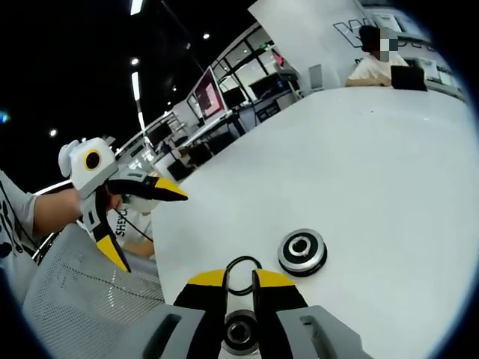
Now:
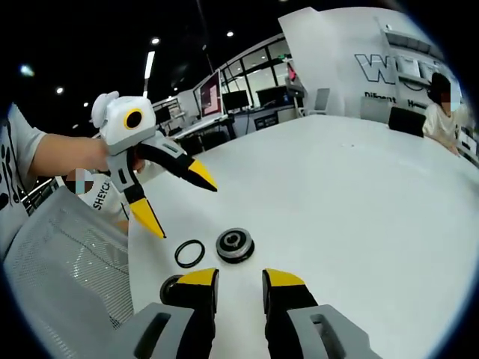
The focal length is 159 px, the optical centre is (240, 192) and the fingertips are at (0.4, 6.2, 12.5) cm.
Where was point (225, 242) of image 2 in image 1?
[291, 251]
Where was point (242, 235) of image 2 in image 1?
[312, 239]
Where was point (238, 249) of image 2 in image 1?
[309, 258]
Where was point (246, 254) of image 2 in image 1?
[320, 262]
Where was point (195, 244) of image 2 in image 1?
[248, 261]
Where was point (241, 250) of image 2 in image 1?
[313, 259]
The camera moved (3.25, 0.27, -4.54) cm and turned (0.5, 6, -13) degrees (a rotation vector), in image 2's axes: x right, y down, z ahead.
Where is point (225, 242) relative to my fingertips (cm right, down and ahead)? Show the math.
Same point in image 1: (291, 251)
Lens distortion: too large to triangulate
Depth ≈ 17.1 cm
Right of the camera ≈ -1.7 cm
Down from the camera ≈ 5.6 cm
From the fingertips = (right, down, depth) − fingertips = (-1.7, 5.6, 17.1) − (0.4, 6.2, 12.5) = (-2.1, -0.6, 4.6) cm
Would closing now pinch that exact spot? no
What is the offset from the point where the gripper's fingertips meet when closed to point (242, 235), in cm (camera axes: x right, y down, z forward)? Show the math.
Same point in image 1: (312, 239)
Lens distortion: too large to triangulate
Depth ≈ 17.1 cm
Right of the camera ≈ 0.2 cm
Down from the camera ≈ 4.8 cm
From the fingertips = (right, down, depth) − fingertips = (0.2, 4.8, 17.1) − (0.4, 6.2, 12.5) = (-0.2, -1.4, 4.6) cm
Would closing now pinch that exact spot? no
